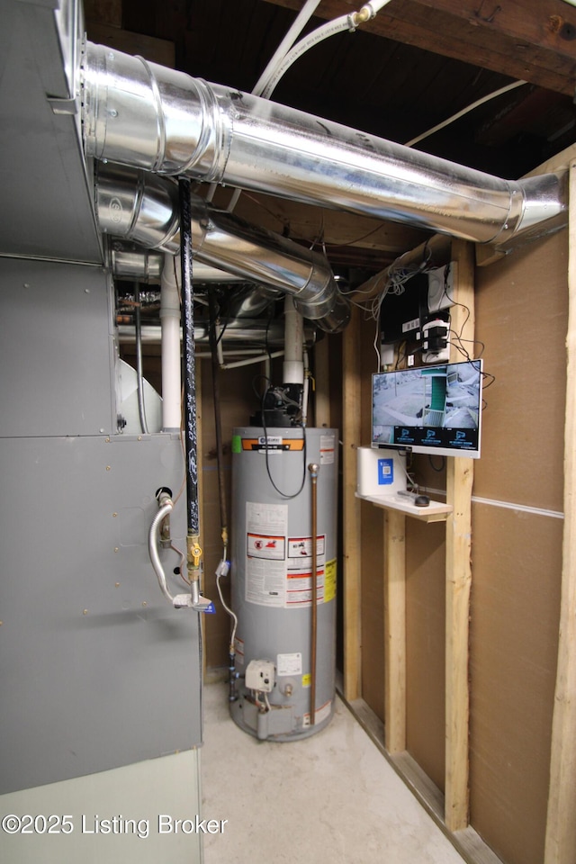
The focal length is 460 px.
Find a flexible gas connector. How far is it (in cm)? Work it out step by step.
Pixel: (159, 570)
Edge pixels: (157, 495), (197, 611)
Size in the image = √((197 - 157)² + (611 - 495)²) = 123 px
True size ≈ 28.1 cm
Distance = focal length × true size / size in the image = 460 × 28.1 / 123 = 105.1 cm
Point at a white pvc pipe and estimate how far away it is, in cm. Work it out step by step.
Pixel: (169, 346)
Edge pixels: (169, 255), (171, 431)
Size in the image = √((171 - 169)² + (431 - 255)²) = 176 px
True size ≈ 49.5 cm
Distance = focal length × true size / size in the image = 460 × 49.5 / 176 = 129.4 cm
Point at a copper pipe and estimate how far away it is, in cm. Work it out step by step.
Pixel: (313, 592)
Edge pixels: (311, 725), (315, 464)
Size in the image = √((315 - 311)² + (725 - 464)²) = 261 px
True size ≈ 101.7 cm
Distance = focal length × true size / size in the image = 460 × 101.7 / 261 = 179.2 cm
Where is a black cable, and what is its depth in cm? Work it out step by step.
Pixel: (189, 362)
Edge pixels: (184, 178), (194, 532)
Size in the image = √((194 - 184)² + (532 - 178)²) = 354 px
True size ≈ 80.7 cm
Distance = focal length × true size / size in the image = 460 × 80.7 / 354 = 104.9 cm
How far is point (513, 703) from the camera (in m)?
1.267
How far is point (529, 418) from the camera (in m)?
1.220
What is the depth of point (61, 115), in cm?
72.0
